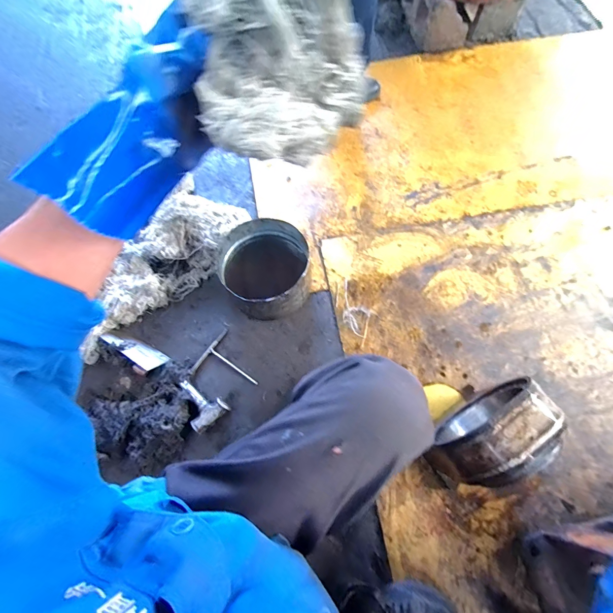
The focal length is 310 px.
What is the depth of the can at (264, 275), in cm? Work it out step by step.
Edge pixels: (263, 218), (263, 320)
Real size across the line of sight ~ 29.5 cm
Size in the image = 320 - 218 = 102 px
Distance from the camera = focal length * real size / size in the image = 310 * 29.5 / 102 = 89.7 cm
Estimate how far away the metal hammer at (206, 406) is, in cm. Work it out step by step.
Edge pixels: (180, 382), (214, 423)
Real size across the line of sight ~ 14.1 cm
Size in the image = sqrt((214 - 180)**2 + (423 - 382)**2) = 53 px
Distance from the camera = focal length * real size / size in the image = 310 * 14.1 / 53 = 82.5 cm
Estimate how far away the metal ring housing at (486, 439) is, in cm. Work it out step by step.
Edge pixels: (444, 478), (550, 398)
Real size across the line of sight ~ 25.7 cm
Size in the image = sqrt((550 - 444)**2 + (478 - 398)**2) = 133 px
Distance from the camera = focal length * real size / size in the image = 310 * 25.7 / 133 = 59.9 cm
